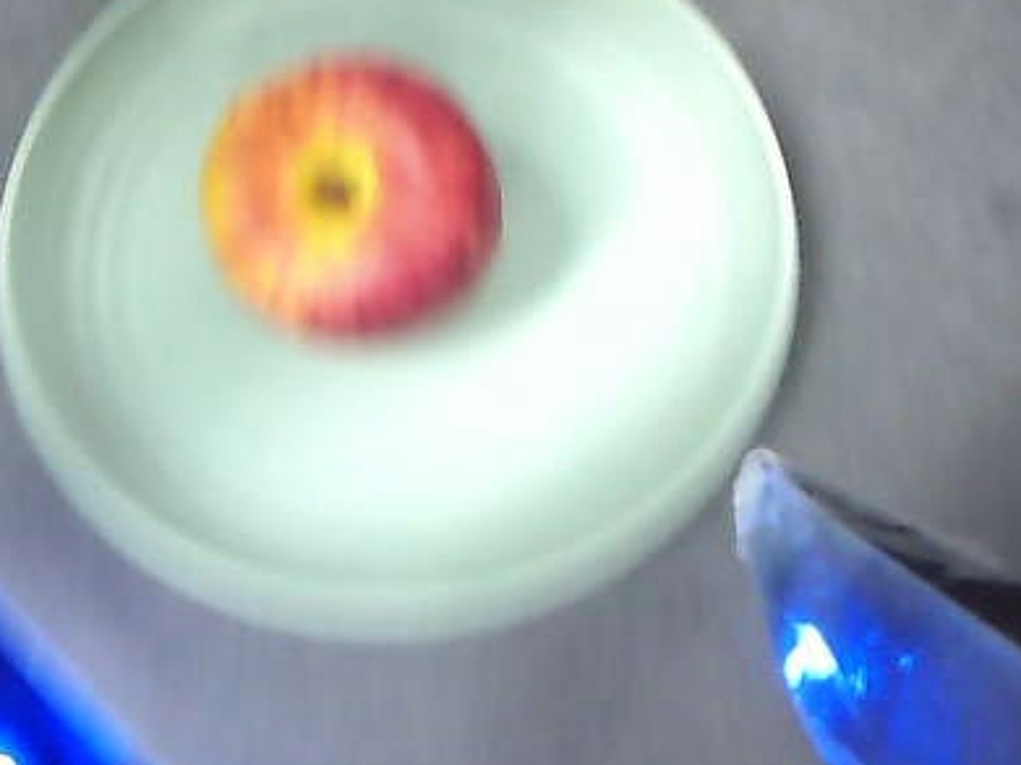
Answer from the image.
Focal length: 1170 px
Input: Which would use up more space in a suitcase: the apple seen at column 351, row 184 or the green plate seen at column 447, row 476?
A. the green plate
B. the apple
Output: A
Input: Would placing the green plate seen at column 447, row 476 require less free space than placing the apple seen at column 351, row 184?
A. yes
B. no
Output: B
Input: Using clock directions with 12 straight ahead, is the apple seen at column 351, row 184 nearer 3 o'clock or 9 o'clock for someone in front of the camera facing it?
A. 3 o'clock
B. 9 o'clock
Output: A
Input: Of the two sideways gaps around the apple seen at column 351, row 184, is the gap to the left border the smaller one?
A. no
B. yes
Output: B
